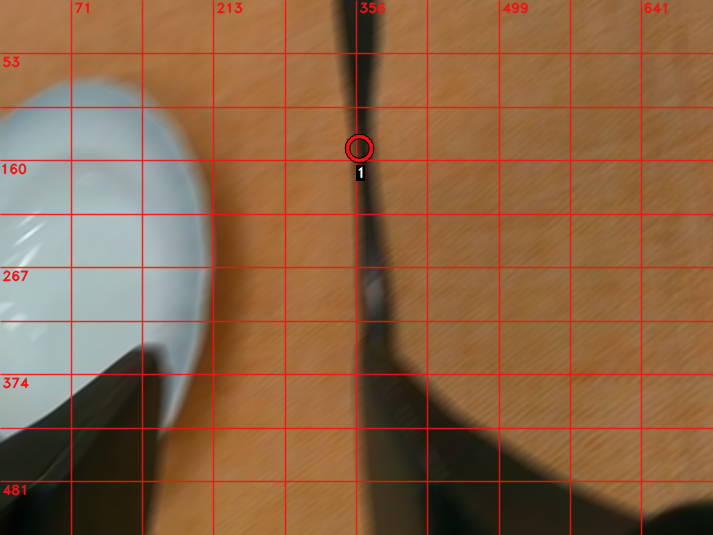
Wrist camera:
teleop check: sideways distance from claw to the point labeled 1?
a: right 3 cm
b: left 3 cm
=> a
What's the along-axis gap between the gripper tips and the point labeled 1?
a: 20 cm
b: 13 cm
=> b
